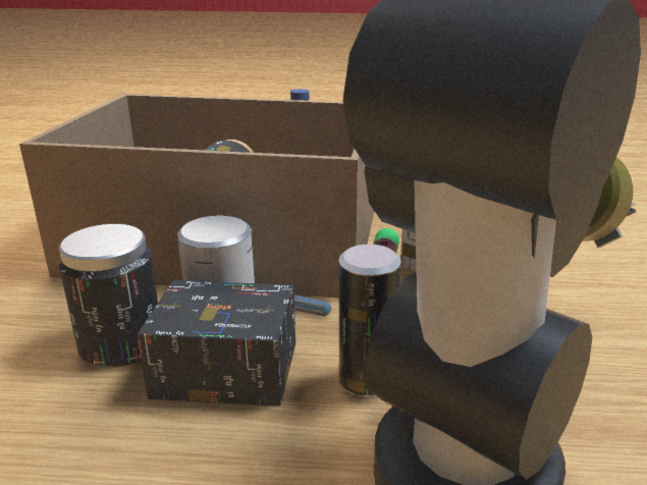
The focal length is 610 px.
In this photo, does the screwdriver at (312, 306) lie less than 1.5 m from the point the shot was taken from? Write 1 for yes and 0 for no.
1

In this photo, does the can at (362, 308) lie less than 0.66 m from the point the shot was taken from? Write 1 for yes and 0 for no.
1

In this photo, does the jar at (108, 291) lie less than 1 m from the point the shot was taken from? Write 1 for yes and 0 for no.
1

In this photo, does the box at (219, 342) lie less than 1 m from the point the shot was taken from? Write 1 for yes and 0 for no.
1

